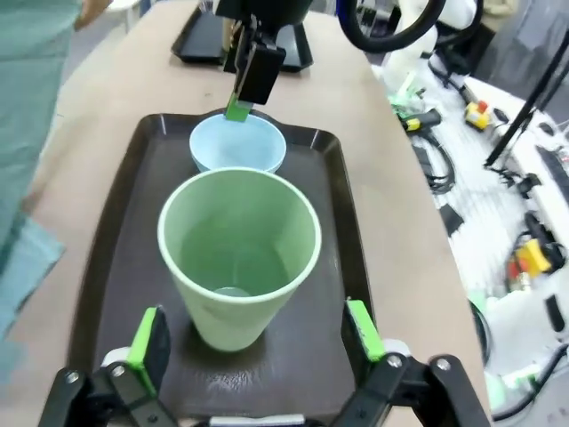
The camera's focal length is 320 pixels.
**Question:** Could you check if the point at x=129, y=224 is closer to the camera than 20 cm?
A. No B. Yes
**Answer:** A

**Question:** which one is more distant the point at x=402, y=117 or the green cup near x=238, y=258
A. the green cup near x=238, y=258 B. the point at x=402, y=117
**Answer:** B

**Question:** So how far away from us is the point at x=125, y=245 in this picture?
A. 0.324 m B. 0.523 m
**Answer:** A

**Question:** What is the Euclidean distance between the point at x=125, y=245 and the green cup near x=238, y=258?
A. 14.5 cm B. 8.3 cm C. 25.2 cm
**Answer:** A

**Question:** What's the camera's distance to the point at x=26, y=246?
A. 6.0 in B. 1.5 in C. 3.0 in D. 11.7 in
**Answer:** D

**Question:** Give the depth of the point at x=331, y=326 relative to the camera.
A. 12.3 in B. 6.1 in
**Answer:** A

